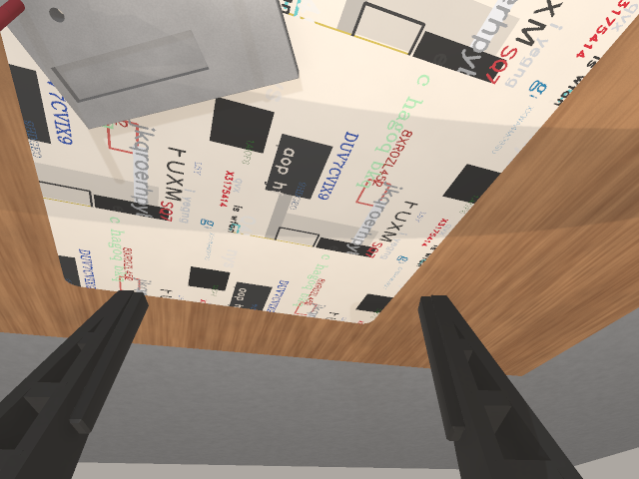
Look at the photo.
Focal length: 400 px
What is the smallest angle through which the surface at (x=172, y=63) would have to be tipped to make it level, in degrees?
0°

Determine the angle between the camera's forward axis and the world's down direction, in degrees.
50°

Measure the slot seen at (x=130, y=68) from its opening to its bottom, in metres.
0.003m

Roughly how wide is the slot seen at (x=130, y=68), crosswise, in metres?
0.020m

